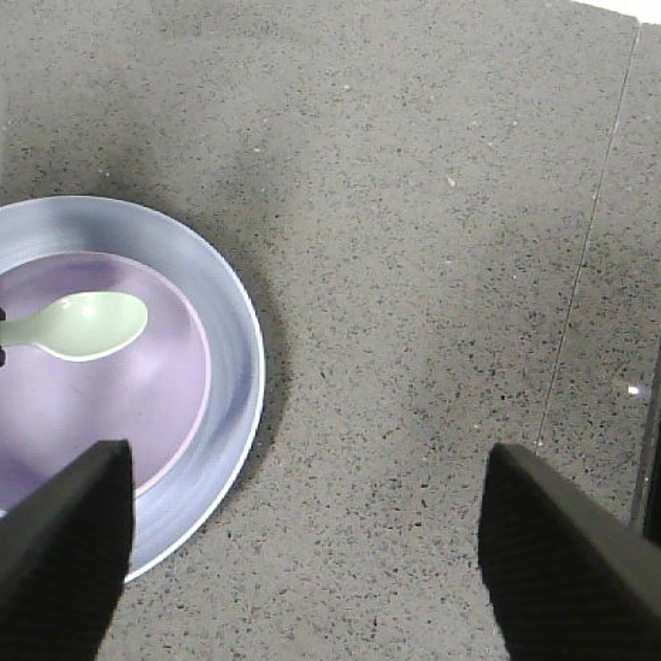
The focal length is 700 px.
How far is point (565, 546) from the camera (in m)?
0.087
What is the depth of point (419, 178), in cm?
44.8
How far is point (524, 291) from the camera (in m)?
0.411
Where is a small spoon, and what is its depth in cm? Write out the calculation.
Location: (84, 326)
Edges: (61, 298), (82, 361)
Span in the image = √((82 - 61)² + (361 - 298)²) = 66 px
Physical span ≈ 3.1 cm
Depth = focal length × physical span / span in the image = 700 × 3.1 / 66 = 32.9 cm
